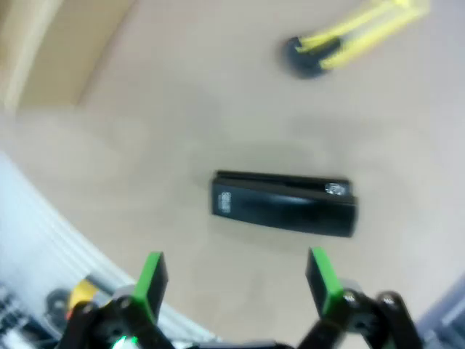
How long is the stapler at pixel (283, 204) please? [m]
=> 0.112 metres
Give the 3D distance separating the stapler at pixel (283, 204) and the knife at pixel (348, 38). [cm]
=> 14.8 centimetres
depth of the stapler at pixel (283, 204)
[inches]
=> 7.4 inches
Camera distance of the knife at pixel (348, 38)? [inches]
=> 7.2 inches
